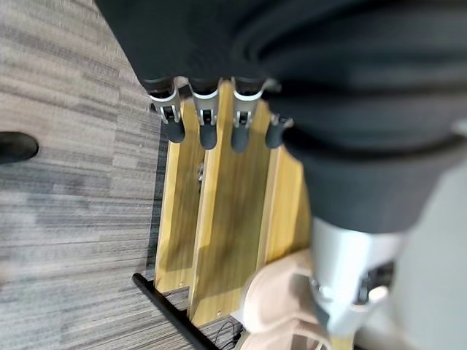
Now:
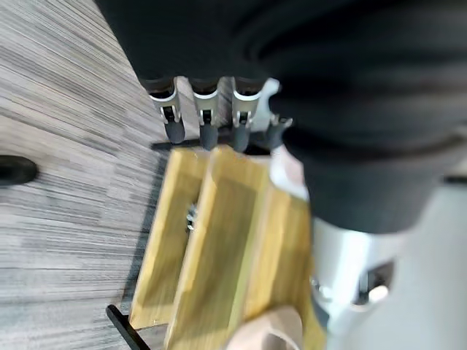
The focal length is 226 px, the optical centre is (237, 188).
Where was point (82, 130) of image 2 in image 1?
[75, 96]
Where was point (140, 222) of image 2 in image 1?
[151, 189]
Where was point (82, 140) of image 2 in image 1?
[77, 108]
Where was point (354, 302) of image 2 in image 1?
on the gripper
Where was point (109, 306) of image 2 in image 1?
[135, 275]
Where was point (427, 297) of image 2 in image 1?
out of view
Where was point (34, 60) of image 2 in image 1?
[13, 27]
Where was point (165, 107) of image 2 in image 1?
on the gripper
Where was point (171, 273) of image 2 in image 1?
[189, 237]
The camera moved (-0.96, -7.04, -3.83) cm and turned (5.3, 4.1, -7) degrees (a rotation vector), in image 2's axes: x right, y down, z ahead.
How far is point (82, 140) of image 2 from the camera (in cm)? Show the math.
Match in image 1: (77, 108)
Lens distortion: small
Corrected for the turn = (77, 108) rotated by (-5.3, -4.1, 7) degrees = (67, 107)
Shift in y = 107 - 140 = -33 px
Pixels from centre = 107 - 188 = -81 px
Depth = (focal length * move down - pixels from centre * move ahead) / shift = (226 * (-7.04) - (-81) * (-3.83)) / (-33) = (-1591.04 - 310.23) / (-33) = -1901.27 / (-33) = 57.6 cm
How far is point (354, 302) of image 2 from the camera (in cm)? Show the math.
Match in image 1: it moves with the camera, so can't triangulate
Estimated depth: about 6.9 cm
